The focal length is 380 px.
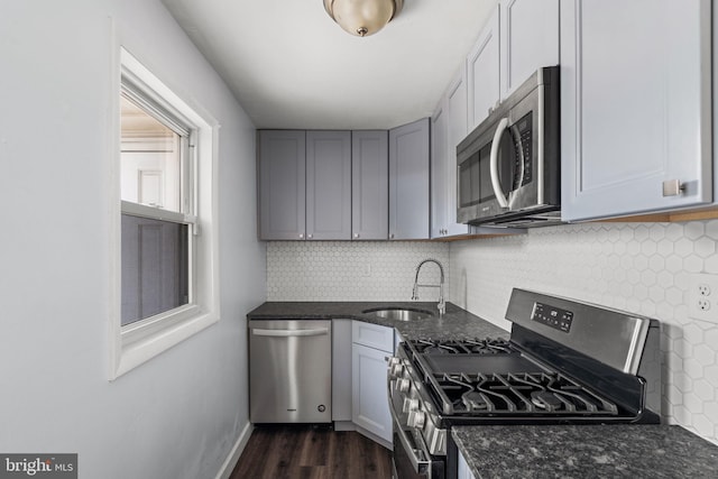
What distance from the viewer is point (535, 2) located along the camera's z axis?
3.96 ft

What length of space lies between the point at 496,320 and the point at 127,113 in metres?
2.15

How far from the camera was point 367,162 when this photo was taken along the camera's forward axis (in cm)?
319

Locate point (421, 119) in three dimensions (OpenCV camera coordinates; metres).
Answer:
(0.47, -0.91, 2.92)

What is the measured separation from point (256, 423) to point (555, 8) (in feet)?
9.94

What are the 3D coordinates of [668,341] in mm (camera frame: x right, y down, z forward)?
(863, 285, 1071)

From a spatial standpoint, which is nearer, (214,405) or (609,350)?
(609,350)

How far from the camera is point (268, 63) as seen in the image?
2.04 metres

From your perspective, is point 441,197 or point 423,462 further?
point 441,197

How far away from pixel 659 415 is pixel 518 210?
2.25 ft

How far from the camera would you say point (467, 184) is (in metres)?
1.75

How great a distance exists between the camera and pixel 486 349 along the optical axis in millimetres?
1809

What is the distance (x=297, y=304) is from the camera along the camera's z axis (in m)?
3.29

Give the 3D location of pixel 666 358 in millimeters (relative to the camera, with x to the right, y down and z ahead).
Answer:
(860, 332, 1071)

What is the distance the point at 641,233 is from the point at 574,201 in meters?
0.37

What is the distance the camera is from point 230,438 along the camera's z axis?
7.89 ft

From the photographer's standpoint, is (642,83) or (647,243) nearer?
(642,83)

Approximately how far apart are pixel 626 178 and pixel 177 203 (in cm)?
190

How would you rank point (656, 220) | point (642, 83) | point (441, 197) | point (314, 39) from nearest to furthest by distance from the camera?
point (642, 83)
point (656, 220)
point (314, 39)
point (441, 197)

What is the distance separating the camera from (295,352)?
9.32 ft

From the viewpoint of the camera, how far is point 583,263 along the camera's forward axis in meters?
1.46

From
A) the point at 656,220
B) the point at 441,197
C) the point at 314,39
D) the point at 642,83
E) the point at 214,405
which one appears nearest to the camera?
the point at 642,83

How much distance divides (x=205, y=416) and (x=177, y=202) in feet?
3.67
